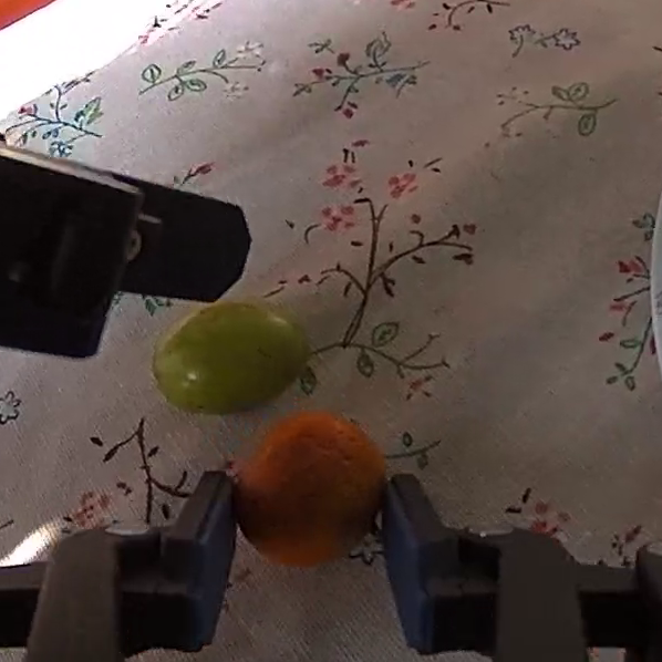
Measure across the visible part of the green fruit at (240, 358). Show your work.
True size ≈ 3.6 cm
Edges: (153, 358), (309, 358)
Size in the image = 309 - 153 = 156 px
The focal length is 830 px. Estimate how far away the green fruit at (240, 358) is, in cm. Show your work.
Depth = focal length · true size / size in the image = 830 · 3.6 / 156 = 19.2 cm
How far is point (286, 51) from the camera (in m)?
0.276
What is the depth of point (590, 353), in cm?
18.6
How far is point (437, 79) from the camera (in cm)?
25.3
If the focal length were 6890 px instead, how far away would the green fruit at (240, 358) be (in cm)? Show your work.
Depth = focal length · true size / size in the image = 6890 · 3.6 / 156 = 159.0 cm
